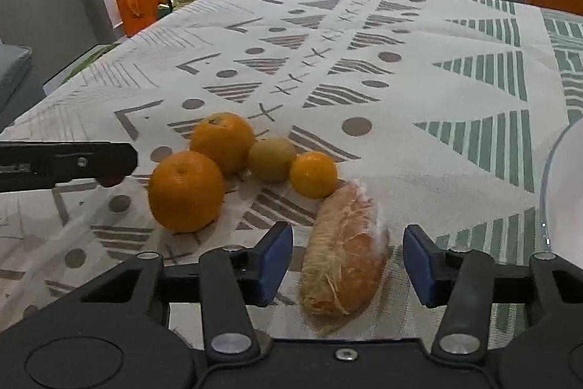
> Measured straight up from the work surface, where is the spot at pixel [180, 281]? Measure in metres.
0.081
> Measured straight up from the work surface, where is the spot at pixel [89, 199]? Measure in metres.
0.000
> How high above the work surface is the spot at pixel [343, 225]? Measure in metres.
0.045
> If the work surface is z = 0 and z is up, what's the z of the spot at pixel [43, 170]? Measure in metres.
0.072
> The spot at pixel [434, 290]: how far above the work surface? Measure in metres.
0.067
